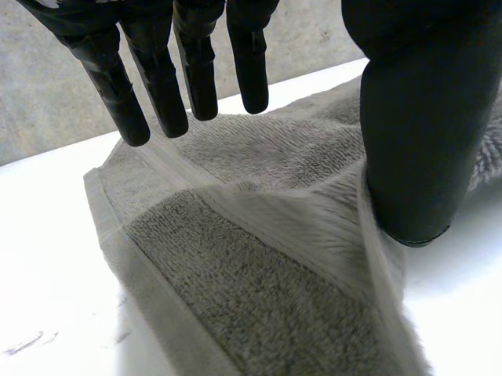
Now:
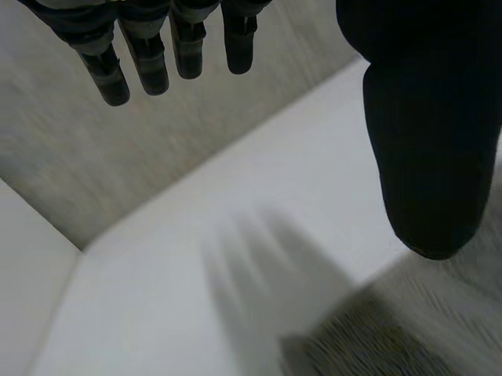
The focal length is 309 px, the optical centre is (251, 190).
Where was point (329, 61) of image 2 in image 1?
[266, 72]
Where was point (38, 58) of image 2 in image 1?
out of view
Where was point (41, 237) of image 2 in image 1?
out of view
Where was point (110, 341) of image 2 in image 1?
out of view
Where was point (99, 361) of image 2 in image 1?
out of view
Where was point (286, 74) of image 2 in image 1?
[226, 70]
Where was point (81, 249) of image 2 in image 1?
out of view
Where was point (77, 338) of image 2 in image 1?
out of view
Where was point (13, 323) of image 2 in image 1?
out of view
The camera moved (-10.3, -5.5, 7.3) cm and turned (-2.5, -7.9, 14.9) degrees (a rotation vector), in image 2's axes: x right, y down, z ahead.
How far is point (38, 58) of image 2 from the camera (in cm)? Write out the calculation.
Match in image 1: out of view, so can't triangulate
Depth by eye ≈ 48.6 cm
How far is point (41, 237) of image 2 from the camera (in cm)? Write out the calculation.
Match in image 1: out of view, so can't triangulate
Depth by eye ≈ 51.3 cm
